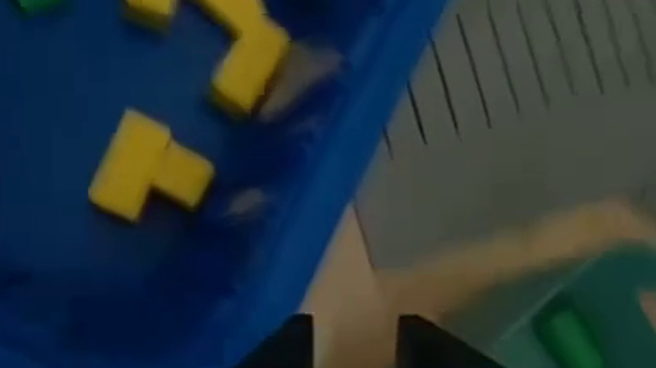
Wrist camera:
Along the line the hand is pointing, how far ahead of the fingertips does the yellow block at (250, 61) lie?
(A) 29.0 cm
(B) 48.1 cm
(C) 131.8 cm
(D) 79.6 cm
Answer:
(A) 29.0 cm
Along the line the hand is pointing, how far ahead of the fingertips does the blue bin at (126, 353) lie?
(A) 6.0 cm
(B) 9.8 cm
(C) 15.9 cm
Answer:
(A) 6.0 cm
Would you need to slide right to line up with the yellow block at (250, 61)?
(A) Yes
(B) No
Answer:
(B) No
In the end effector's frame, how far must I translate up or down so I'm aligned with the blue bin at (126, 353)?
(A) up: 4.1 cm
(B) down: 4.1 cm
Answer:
(B) down: 4.1 cm
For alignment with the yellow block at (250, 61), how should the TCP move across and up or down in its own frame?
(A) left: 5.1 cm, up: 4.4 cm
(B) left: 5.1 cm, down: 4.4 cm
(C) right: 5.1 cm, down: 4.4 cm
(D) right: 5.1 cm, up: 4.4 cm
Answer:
(A) left: 5.1 cm, up: 4.4 cm
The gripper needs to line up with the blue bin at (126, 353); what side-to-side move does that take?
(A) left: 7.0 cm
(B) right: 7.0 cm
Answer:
(A) left: 7.0 cm
